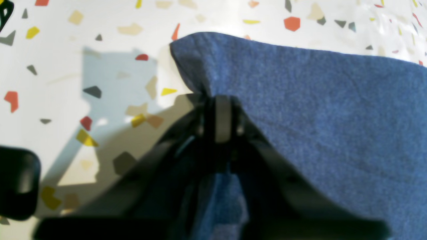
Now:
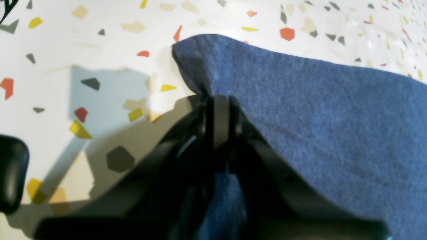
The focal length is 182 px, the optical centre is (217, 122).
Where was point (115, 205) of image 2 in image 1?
on the gripper
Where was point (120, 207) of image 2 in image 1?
on the gripper
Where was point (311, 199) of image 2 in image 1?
on the gripper
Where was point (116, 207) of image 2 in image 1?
on the gripper
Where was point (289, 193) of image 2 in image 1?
on the gripper
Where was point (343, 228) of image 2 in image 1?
on the gripper
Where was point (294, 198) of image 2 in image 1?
on the gripper
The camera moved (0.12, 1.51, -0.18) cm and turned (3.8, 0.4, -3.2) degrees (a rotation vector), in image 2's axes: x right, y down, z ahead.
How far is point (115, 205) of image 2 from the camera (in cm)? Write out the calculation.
In image 1: it moves with the camera, so can't triangulate
Estimated depth ≈ 5.3 cm
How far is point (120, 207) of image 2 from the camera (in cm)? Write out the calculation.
In image 1: it moves with the camera, so can't triangulate
Estimated depth ≈ 5.2 cm
